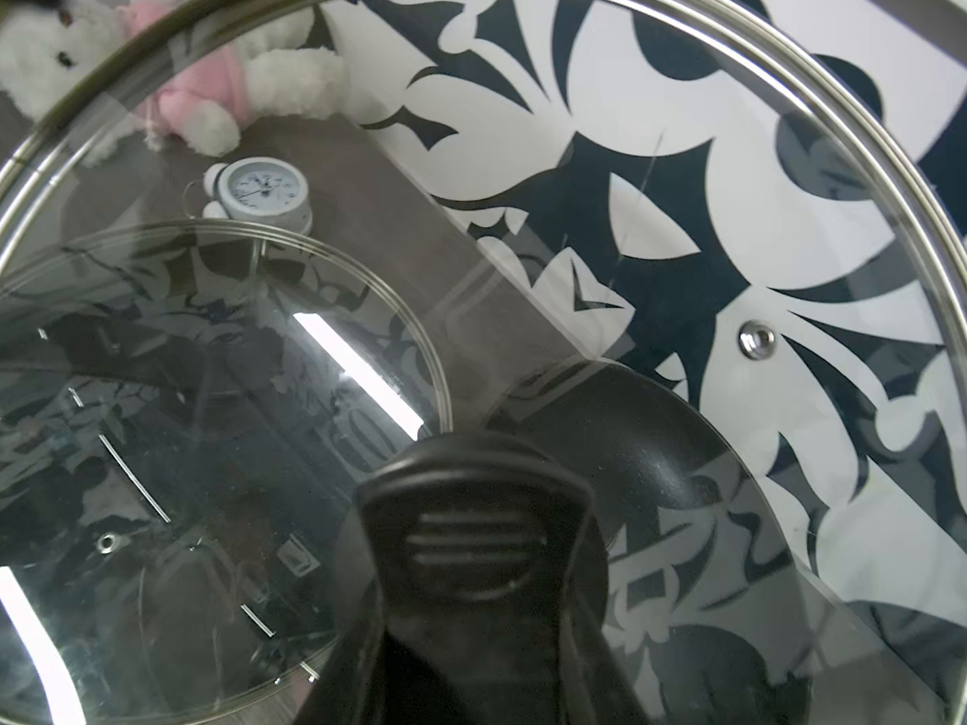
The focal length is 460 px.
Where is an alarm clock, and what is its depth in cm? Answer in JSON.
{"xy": [257, 190], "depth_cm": 45.2}
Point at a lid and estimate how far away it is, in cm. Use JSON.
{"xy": [462, 253], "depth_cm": 57.8}
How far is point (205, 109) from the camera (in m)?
0.46
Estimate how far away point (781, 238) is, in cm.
40.4
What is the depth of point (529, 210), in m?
0.56
